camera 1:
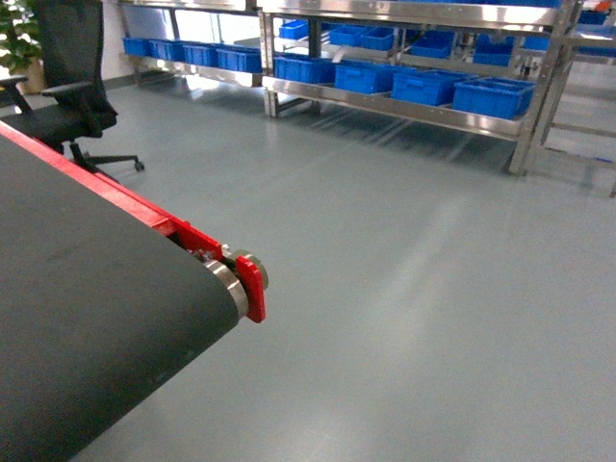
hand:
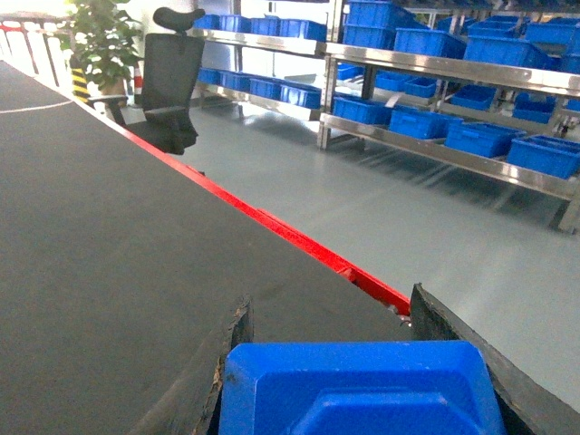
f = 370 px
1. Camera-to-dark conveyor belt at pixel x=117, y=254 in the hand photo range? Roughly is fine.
Looks like 21 inches.
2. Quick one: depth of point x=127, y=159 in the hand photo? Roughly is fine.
The depth is 34 inches.
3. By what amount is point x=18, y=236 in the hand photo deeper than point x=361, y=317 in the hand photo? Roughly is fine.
Estimated 4 inches.
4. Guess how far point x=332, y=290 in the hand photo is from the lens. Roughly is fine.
Roughly 19 inches.
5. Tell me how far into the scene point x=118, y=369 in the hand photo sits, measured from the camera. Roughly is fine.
It's about 14 inches away.
